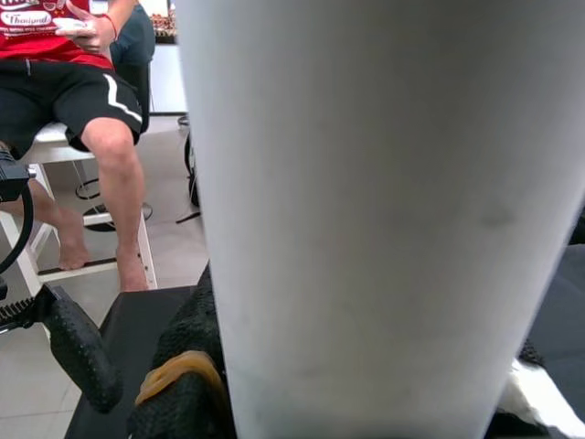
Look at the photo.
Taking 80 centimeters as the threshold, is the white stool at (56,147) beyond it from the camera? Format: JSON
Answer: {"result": true}
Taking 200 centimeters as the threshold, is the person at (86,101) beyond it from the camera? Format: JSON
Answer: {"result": false}
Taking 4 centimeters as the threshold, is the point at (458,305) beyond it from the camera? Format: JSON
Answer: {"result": true}
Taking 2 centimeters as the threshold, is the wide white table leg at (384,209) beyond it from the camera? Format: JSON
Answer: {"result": true}
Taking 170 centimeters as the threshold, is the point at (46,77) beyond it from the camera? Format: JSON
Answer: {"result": false}
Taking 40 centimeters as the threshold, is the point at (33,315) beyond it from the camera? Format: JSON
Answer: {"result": false}
